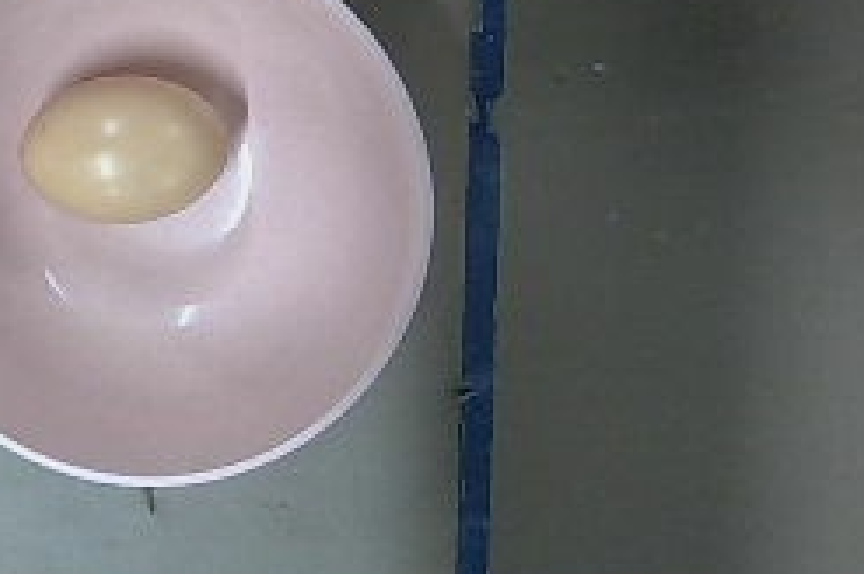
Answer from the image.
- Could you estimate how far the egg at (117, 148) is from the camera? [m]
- 0.450 m
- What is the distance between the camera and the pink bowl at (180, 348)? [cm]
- 48.1 cm
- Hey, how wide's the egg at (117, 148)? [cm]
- 5.8 cm
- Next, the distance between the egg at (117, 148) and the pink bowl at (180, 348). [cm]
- 6.7 cm
